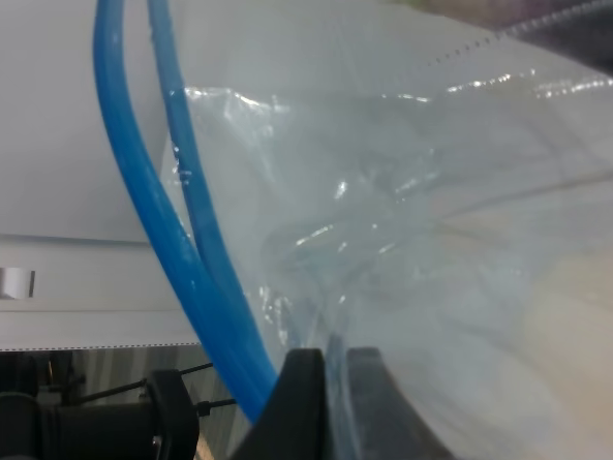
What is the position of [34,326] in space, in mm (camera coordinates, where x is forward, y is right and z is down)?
(1486, -641, 227)

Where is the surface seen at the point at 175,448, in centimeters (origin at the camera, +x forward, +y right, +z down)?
(57.7, -12.1, 20.1)

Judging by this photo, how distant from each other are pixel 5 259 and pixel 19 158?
1.917ft

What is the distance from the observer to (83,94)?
83.6cm

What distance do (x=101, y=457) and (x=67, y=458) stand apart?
1.14 inches

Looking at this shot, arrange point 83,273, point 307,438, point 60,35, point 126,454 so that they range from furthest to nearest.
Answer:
point 83,273 > point 60,35 > point 126,454 > point 307,438

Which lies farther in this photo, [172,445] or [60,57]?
[60,57]

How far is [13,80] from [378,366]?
0.811 metres

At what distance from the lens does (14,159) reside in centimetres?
87.7

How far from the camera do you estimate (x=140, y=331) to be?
1607 mm

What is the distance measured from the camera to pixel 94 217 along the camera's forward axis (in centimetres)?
100.9

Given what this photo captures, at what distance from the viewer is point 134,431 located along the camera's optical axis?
58.0 cm

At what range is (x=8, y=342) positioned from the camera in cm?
147.7

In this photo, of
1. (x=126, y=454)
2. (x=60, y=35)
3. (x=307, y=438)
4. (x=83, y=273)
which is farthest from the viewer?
(x=83, y=273)

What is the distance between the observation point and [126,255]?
1427mm

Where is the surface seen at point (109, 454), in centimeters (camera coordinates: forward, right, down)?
(56.3, -17.7, 20.1)

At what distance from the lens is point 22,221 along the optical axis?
3.185ft

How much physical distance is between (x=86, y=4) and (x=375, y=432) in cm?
77.8

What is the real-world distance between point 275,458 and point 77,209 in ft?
3.195

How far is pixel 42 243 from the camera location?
1360 millimetres

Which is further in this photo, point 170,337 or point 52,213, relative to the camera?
point 170,337

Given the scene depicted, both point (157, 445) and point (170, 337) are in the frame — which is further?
point (170, 337)

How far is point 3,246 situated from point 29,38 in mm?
722
